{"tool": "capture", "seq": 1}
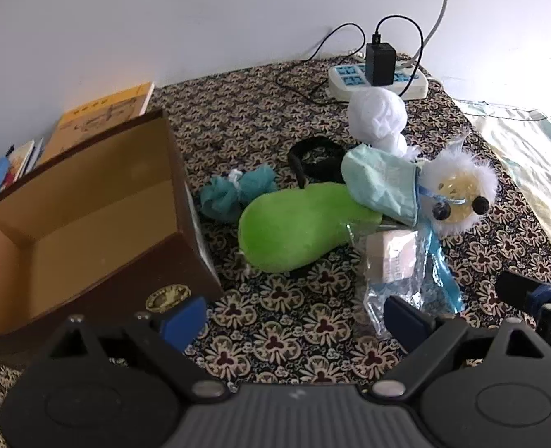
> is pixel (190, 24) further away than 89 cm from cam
nope
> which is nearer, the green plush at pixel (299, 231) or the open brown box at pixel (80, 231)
green plush
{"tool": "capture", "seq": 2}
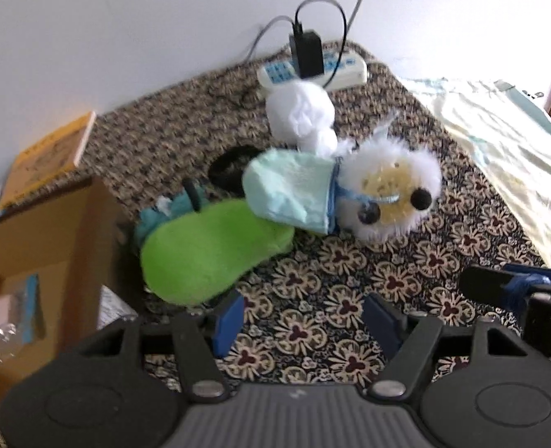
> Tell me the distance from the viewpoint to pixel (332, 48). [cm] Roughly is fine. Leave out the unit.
54
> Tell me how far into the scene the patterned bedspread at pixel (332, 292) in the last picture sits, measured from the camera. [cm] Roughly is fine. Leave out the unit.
26
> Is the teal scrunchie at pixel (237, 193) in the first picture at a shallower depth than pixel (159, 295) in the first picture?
nope
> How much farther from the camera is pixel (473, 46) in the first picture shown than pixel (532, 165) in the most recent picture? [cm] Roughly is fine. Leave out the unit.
12
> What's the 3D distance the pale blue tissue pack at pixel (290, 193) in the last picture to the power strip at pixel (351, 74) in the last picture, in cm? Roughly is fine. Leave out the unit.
29
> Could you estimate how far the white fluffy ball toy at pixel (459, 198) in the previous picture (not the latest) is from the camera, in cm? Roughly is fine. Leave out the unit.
27
